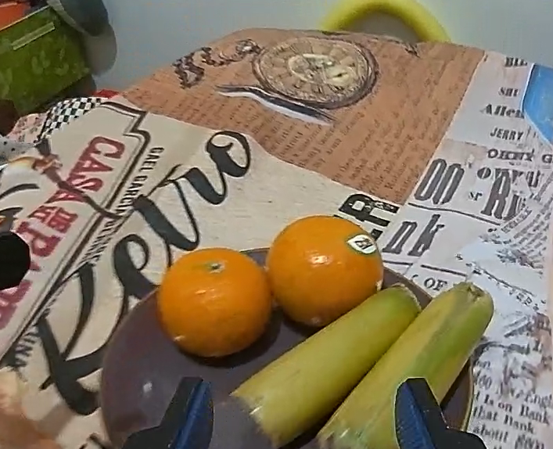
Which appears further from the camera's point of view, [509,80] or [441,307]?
[509,80]

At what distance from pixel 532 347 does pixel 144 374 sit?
21.4cm

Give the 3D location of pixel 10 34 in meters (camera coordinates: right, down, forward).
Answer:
(-0.788, -0.582, 1.207)

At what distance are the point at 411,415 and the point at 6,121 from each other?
1.172 metres

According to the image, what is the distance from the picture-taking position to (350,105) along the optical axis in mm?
461

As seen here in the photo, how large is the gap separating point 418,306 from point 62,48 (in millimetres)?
1519

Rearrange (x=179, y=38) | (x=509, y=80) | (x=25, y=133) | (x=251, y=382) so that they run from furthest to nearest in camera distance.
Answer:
(x=179, y=38), (x=25, y=133), (x=509, y=80), (x=251, y=382)

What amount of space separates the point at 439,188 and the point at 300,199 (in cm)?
11.5

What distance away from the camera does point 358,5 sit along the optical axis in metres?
1.123

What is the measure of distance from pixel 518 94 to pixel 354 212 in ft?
0.776

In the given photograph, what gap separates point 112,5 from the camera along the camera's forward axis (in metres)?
1.391

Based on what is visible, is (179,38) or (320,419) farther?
(179,38)

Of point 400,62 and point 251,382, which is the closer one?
point 251,382

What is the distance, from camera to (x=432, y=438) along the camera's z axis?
0.085m

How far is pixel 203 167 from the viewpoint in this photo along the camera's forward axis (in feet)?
1.281

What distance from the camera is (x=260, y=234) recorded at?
35.3cm

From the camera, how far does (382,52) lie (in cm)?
51.4

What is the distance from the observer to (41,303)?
0.313 metres

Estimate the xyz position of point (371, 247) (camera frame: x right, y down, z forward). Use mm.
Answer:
(52, 12, 262)

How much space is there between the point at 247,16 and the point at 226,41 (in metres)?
0.831

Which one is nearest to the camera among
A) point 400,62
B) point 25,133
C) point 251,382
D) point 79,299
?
point 251,382

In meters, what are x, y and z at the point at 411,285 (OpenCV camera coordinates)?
(0.081, 0.036, 0.285)

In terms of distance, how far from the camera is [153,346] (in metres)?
0.261
